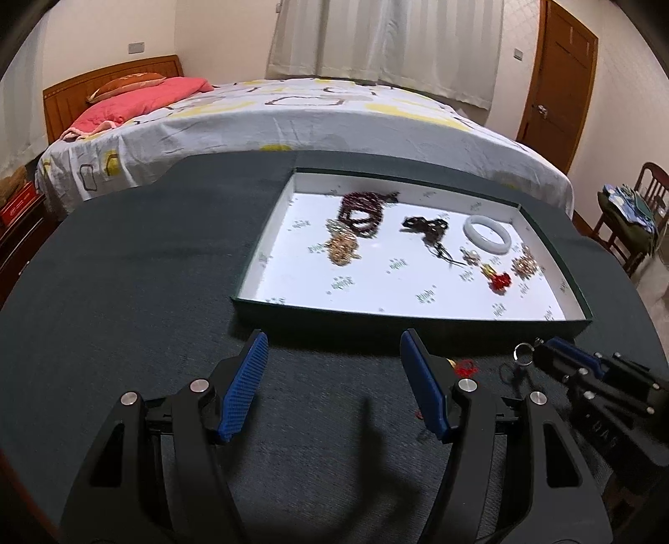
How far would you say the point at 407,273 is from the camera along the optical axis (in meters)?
0.228

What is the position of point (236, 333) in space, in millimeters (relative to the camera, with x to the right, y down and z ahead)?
(-71, 45, 173)

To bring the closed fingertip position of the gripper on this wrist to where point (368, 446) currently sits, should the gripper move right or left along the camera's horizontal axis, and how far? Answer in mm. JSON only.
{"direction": "right", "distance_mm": 20}

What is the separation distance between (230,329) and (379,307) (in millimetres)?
115

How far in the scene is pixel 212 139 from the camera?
50.4cm

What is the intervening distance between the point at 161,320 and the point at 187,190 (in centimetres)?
22.3

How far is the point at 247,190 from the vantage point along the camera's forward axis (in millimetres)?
320

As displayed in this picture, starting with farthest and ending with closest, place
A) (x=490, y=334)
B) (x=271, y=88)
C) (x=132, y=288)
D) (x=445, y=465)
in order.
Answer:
(x=271, y=88)
(x=132, y=288)
(x=490, y=334)
(x=445, y=465)

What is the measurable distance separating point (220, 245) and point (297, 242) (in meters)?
0.077

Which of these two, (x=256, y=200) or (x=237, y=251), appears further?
(x=256, y=200)

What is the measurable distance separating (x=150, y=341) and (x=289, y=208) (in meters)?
0.206

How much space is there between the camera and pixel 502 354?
17.0 cm

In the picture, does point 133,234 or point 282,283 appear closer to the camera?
point 282,283

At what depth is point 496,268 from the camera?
24.4 centimetres

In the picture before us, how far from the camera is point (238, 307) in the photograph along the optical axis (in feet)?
0.518

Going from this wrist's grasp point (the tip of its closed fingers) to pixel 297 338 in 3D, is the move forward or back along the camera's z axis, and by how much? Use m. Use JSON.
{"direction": "forward", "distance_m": 0.044}

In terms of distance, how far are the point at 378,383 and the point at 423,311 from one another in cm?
7.3

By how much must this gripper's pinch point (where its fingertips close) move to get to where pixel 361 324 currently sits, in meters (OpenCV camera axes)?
(0.017, -0.001, 0.028)

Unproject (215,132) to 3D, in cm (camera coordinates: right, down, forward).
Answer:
(-28.0, -32.5, 49.8)

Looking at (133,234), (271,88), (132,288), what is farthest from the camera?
(271,88)

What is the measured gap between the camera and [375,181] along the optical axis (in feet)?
0.998

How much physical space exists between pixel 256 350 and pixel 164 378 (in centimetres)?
10.0

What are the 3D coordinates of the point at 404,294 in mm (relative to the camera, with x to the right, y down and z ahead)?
(58, 20, 210)

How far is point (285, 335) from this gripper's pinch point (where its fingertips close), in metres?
0.058

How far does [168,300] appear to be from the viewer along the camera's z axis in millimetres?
185

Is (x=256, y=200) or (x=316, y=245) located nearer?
(x=316, y=245)

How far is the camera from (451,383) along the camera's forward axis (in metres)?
0.078
